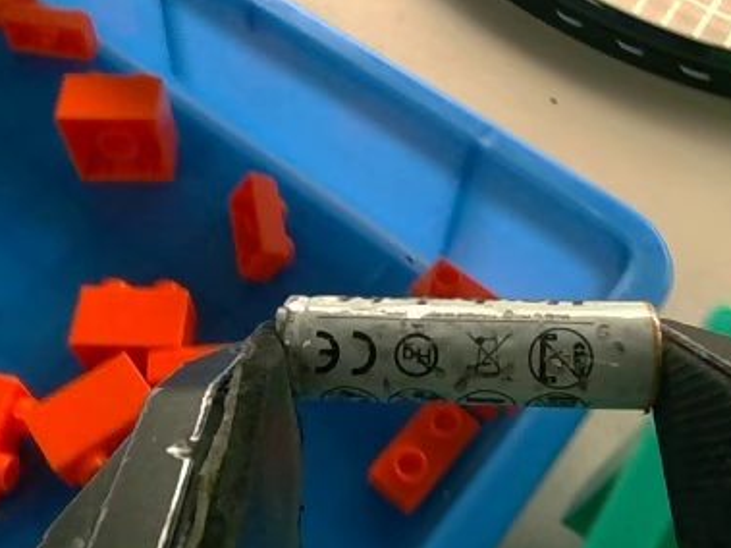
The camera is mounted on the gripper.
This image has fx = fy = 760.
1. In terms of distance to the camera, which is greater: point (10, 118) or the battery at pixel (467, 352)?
point (10, 118)
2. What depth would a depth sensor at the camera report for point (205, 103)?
25.2 cm
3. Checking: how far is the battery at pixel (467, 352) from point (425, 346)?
0.5 cm
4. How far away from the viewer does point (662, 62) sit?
28.4 cm
